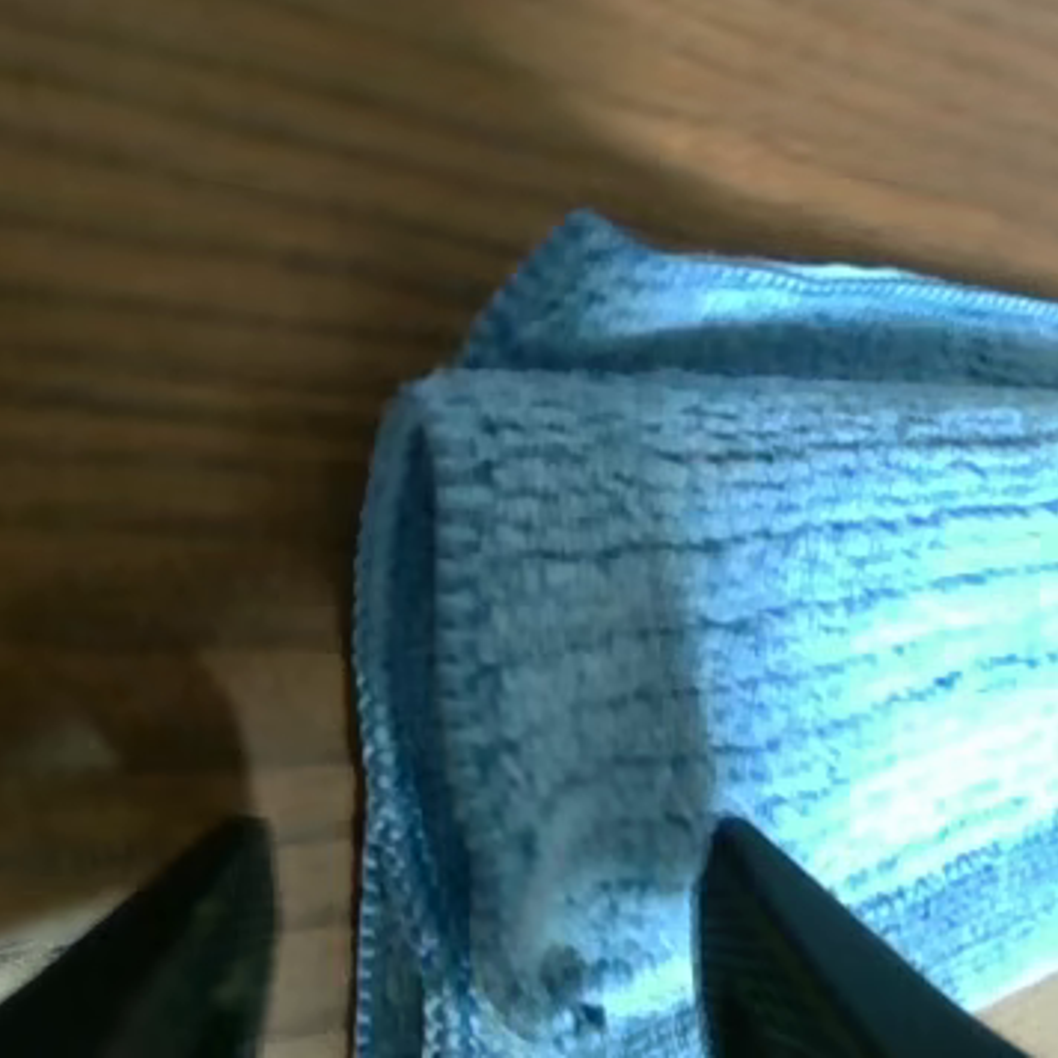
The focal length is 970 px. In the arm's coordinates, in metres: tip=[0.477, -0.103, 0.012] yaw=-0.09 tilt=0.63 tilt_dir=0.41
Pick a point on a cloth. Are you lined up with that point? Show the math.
Cloth: at (890, 563)
Spot straight below the gripper: (468, 866)
Gap right in the image ≈ 0.055 m
Gap up in the image ≈ 0.025 m
Image right, in the arm's axes = (cos(yaw), sin(yaw)) = (cos(-0.09), sin(-0.09)) = (0.996, -0.090)
Image up, in the arm's axes = (-sin(yaw), cos(yaw)) = (0.090, 0.996)
Move = gap right × image right + gap up × image up = 0.055 × (0.996, -0.090) + 0.025 × (0.090, 0.996) = (0.057, 0.020) m
New position = tip + move = (0.477, -0.103) + (0.057, 0.020) = (0.534, -0.083) m
Length of the move = √(0.057² + 0.020²) = 0.060 m
Lined up (within 0.02 m)? 0.060 ≥ 0.02, so no
